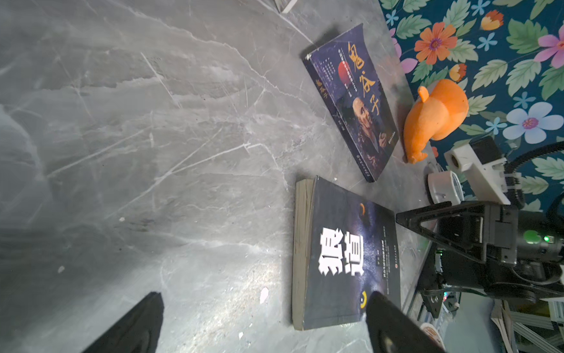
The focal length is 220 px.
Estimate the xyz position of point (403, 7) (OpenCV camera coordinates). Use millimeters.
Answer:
(322, -421, 611)

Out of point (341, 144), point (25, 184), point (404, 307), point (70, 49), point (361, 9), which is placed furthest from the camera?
point (361, 9)

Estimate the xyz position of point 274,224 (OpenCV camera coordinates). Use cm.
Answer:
(-1.0, 4.8, 23.0)

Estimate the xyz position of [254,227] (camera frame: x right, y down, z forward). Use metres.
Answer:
(-0.029, 0.047, 0.213)

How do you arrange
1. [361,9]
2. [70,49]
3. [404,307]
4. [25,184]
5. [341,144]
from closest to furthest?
[25,184]
[70,49]
[341,144]
[404,307]
[361,9]

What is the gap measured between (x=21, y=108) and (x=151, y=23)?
0.383ft

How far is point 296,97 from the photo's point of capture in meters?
0.29

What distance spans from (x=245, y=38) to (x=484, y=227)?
1.109ft

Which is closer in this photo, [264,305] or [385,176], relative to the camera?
[264,305]

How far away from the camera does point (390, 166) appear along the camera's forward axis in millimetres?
439

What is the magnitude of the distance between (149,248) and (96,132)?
86 millimetres

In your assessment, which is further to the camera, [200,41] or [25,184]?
[200,41]

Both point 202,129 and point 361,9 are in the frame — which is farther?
point 361,9

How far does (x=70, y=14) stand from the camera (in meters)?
0.15

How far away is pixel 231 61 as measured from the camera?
235mm

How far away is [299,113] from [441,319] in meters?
0.44

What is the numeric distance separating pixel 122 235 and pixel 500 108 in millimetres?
796

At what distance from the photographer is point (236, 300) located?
0.19 meters

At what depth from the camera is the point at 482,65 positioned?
1.853ft

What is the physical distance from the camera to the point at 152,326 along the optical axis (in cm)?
7.4

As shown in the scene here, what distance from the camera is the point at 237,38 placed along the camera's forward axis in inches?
9.71

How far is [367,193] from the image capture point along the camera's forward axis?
365mm

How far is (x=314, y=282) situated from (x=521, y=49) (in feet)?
2.22
